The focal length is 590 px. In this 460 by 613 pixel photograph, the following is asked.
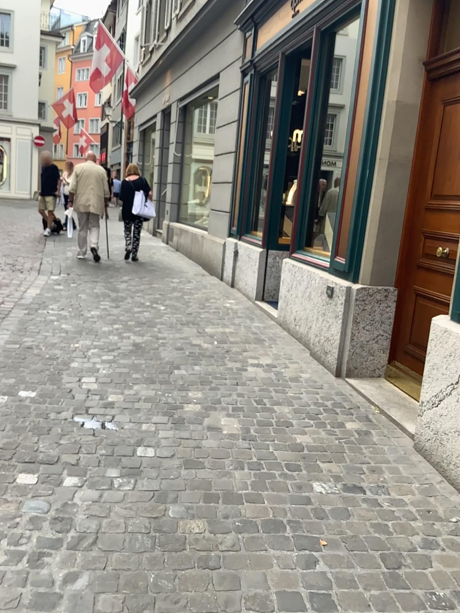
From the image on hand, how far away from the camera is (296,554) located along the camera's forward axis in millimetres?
2179

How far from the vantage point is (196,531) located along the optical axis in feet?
7.44

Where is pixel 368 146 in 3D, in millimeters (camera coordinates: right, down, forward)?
(958, -1107, 4114)

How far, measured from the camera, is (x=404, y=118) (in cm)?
396

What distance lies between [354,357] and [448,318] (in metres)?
1.27

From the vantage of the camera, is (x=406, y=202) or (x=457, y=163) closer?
(x=457, y=163)

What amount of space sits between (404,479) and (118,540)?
4.55ft

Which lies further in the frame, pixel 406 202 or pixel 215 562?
pixel 406 202

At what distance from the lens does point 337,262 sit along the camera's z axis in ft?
14.5

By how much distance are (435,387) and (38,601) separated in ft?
6.77

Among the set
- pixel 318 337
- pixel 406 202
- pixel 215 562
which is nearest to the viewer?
pixel 215 562

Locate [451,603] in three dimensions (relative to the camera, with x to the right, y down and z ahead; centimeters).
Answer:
(74, 99, 199)

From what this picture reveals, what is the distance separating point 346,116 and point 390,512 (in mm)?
2955

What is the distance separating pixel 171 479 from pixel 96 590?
77 centimetres

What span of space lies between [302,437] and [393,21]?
272 cm

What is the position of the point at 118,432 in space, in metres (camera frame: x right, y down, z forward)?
(-0.58, 0.65, 3.08)

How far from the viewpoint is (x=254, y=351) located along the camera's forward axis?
15.4 feet

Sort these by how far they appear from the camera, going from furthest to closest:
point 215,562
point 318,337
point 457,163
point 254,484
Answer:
point 318,337
point 457,163
point 254,484
point 215,562

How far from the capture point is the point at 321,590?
200 centimetres

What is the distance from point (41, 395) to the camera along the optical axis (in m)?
3.44

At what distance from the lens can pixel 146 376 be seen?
3.94m

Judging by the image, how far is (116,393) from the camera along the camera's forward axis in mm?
3602

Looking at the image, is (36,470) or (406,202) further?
(406,202)
